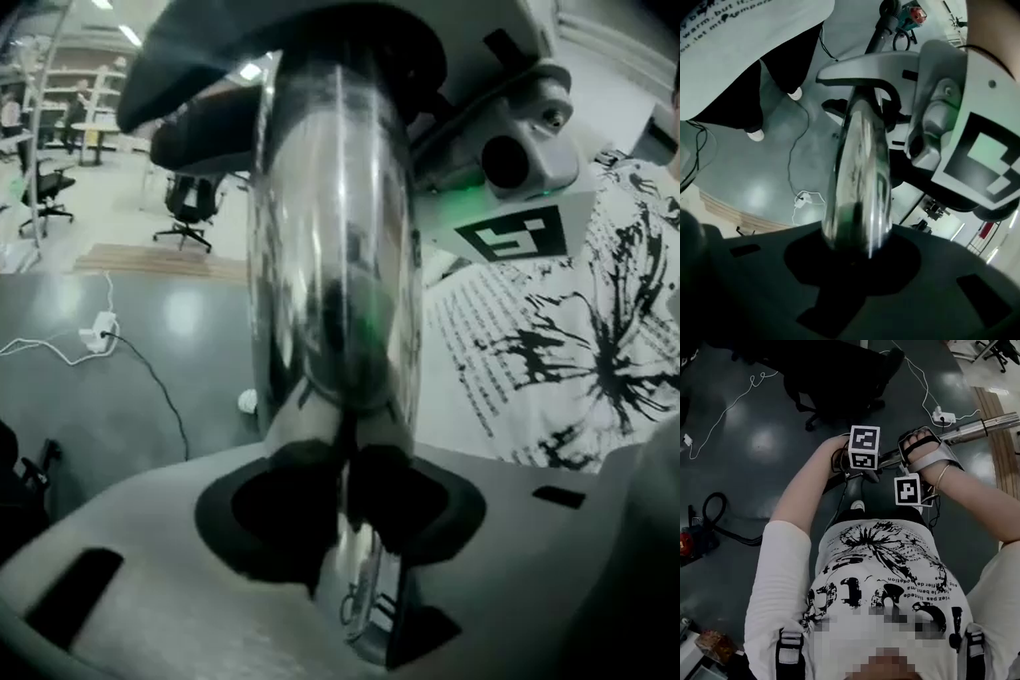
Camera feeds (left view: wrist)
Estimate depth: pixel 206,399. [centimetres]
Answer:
roughly 83.5 centimetres
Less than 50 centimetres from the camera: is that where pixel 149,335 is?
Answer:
no
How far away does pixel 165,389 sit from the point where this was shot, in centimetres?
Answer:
roughly 72.8 centimetres
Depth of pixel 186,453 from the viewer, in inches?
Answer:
roughly 24.8 inches
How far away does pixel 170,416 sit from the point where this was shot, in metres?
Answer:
roughly 0.676 metres
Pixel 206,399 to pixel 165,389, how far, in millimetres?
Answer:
roughly 200 millimetres
